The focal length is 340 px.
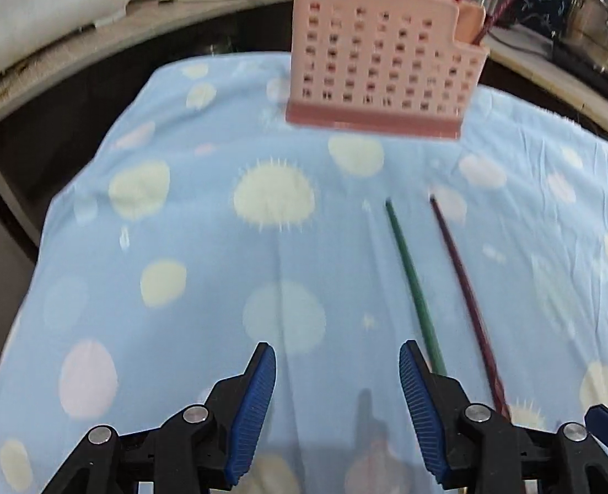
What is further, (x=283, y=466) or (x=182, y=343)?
(x=182, y=343)

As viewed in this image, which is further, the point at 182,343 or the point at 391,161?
the point at 391,161

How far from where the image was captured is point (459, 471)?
0.056 meters

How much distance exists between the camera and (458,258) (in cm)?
22.3

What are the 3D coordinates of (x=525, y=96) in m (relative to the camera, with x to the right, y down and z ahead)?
(0.442, -0.317, 0.534)

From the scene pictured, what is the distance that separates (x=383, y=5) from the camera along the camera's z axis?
219 mm

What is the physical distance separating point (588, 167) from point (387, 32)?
1.008ft

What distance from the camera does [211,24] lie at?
0.637m

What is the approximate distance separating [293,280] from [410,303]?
74 millimetres

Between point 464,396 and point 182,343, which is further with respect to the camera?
point 182,343

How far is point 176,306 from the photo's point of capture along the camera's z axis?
19.4 centimetres

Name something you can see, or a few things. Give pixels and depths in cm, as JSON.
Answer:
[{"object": "green chopstick", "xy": [411, 277], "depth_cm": 21.3}, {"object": "dark red chopstick", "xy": [464, 289], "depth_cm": 20.8}, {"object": "pink perforated utensil holder", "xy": [378, 63], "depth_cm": 26.4}, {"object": "blue spotted cloth", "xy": [170, 234], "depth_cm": 22.7}]

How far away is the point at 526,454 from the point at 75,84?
33.92 inches

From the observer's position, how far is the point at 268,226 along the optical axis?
0.768ft

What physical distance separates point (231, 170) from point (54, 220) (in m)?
0.163

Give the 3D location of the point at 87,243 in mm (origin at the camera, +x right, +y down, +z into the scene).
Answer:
(-164, -4, 219)

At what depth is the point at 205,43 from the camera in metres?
0.633

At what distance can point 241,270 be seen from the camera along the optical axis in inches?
8.36
